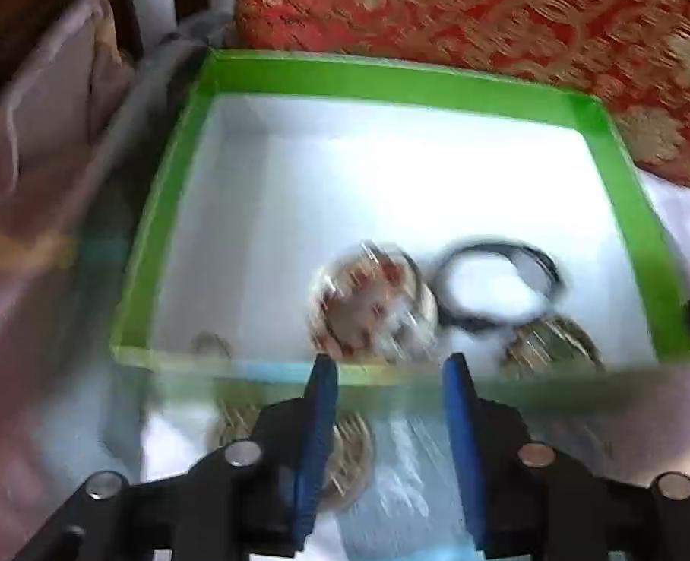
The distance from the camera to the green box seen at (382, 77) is 28.1 cm.
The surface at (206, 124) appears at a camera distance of 27.9 cm.
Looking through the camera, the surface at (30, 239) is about 16.6 cm away.
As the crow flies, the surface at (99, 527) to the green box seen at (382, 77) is 28.6 cm.
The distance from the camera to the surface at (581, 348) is 25.3 cm.
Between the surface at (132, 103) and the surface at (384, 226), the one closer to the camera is the surface at (132, 103).
